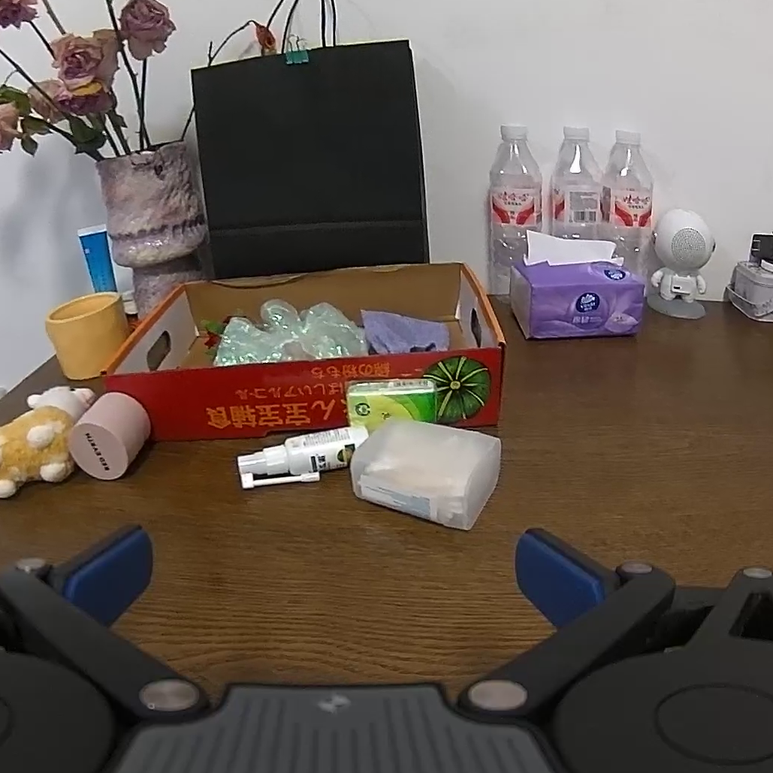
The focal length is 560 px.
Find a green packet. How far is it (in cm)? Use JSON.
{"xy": [374, 401], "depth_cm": 40.9}
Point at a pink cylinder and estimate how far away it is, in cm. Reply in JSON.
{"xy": [111, 432], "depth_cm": 40.4}
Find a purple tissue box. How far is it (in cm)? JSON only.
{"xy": [554, 300], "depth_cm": 54.4}
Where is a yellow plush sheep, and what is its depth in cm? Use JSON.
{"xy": [28, 448], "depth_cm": 40.4}
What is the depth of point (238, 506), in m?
0.386
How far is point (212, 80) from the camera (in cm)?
54.3
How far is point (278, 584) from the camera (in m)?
0.318
